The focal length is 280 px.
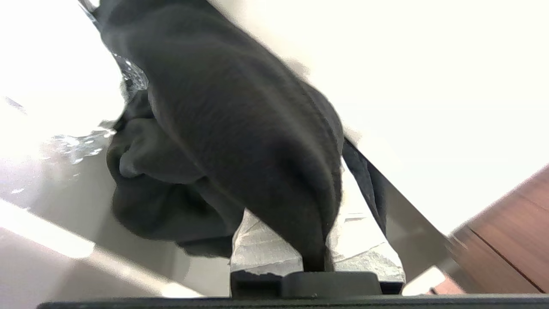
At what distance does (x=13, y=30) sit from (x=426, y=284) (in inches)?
16.23

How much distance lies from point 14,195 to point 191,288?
0.508 feet

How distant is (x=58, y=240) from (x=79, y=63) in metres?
0.133

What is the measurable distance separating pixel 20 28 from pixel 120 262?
18.6 cm

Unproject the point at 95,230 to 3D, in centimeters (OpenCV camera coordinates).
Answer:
(-14.3, 5.8, 21.7)

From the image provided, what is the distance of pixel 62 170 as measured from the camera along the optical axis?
20.7 centimetres

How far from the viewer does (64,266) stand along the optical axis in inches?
8.04

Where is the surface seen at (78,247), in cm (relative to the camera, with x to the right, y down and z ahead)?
(-15.3, 7.0, 21.1)

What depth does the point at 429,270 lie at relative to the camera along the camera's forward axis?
0.940ft

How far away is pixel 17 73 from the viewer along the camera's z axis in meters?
0.193

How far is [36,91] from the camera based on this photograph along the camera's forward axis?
19.6cm

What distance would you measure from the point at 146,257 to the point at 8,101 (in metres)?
0.154

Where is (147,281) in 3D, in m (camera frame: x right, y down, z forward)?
(-0.109, 0.106, 0.233)

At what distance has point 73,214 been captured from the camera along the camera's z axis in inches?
8.33

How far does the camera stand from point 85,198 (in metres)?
0.215

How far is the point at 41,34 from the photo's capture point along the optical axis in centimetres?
19.2

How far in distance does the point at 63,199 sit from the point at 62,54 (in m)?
0.108

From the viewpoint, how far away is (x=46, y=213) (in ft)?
0.672
